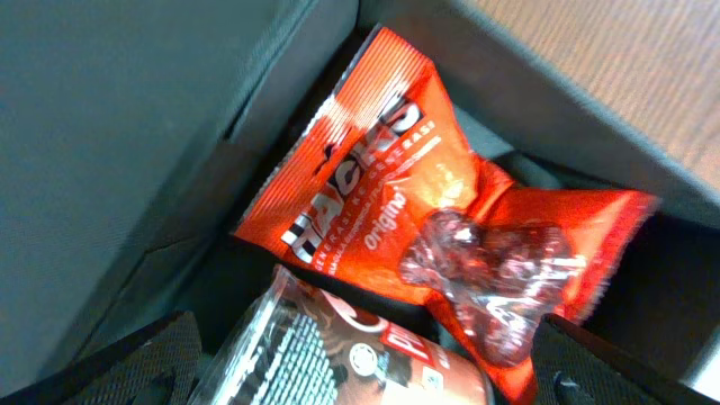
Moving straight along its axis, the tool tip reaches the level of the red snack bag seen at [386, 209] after 5.8 centimeters.
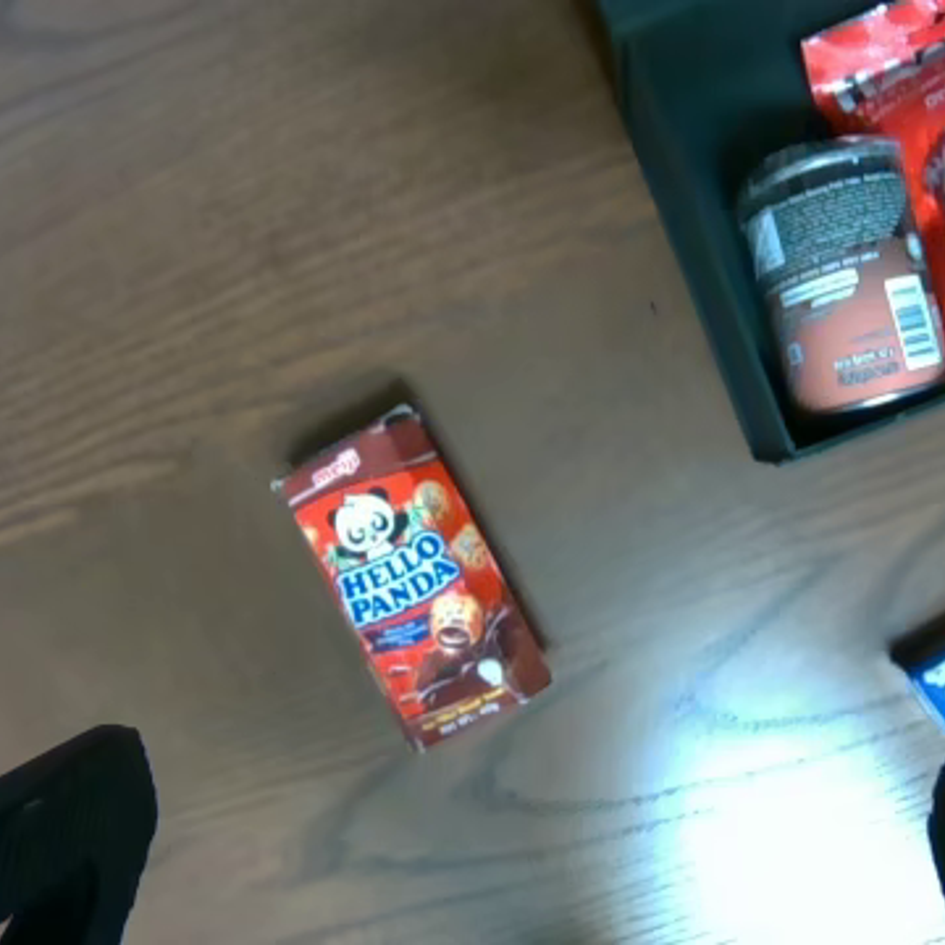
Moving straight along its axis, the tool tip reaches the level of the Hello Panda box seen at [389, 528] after 26.4 centimeters.
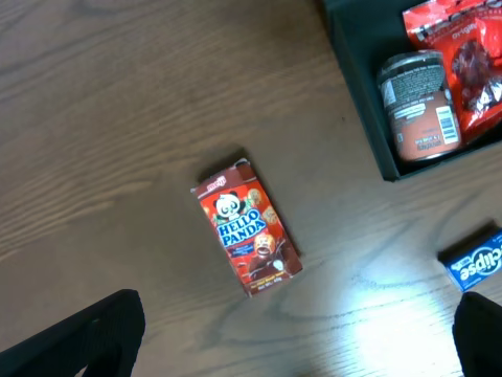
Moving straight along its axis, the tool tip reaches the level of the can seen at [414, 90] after 27.1 centimeters.
